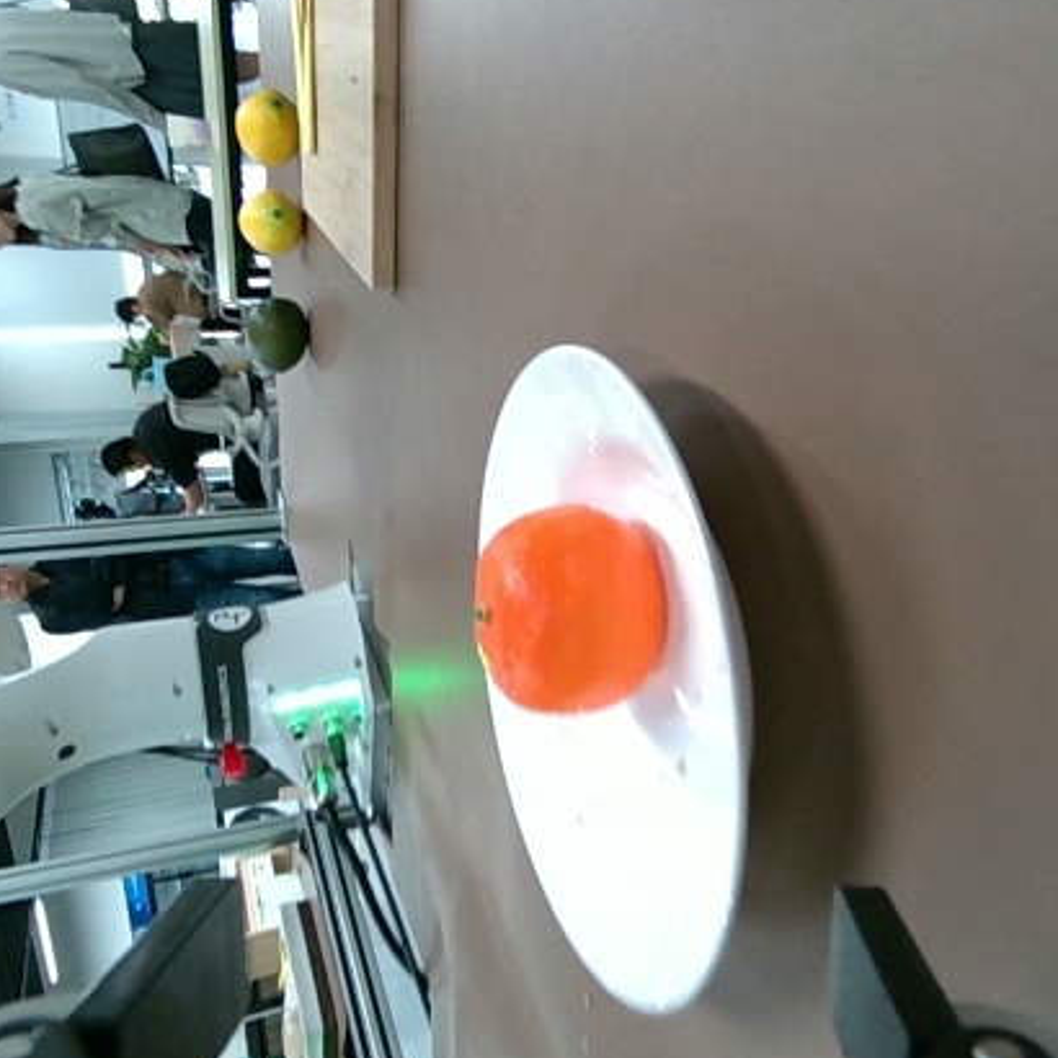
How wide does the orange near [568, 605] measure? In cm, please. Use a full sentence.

To grasp the orange near [568, 605], the gripper must open about 6 cm.

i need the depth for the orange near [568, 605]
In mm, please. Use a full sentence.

From where the picture was taken, the orange near [568, 605] is about 317 mm away.

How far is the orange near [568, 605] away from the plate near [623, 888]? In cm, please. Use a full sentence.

Going straight from the orange near [568, 605] to the plate near [623, 888] covers 11 cm.

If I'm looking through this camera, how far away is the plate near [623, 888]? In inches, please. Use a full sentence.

Relative to the camera, the plate near [623, 888] sits at a depth of 14 in.

